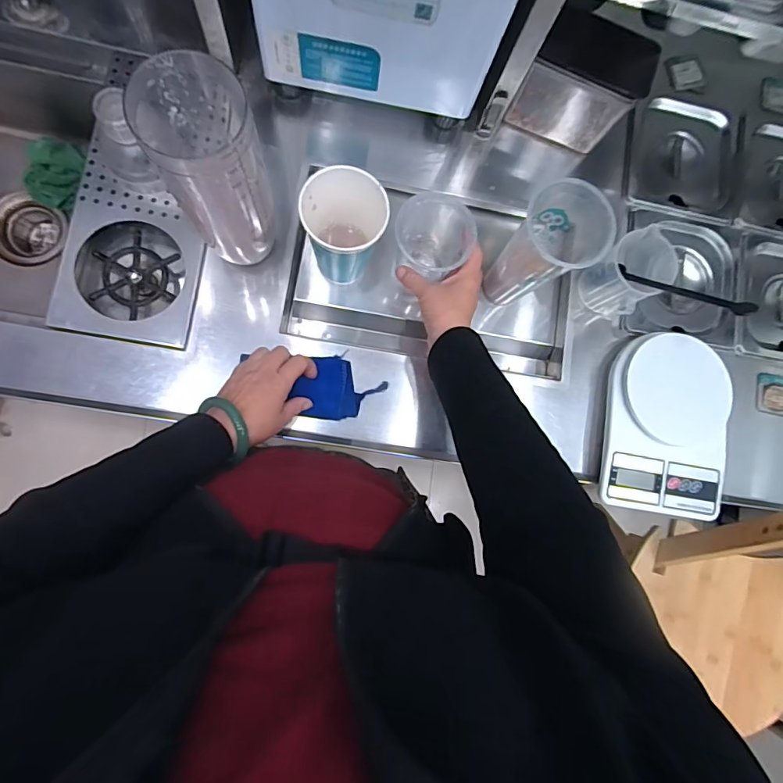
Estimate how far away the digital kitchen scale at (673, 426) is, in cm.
56.0
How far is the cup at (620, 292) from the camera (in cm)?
54.2
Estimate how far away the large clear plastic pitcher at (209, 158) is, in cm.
43.2
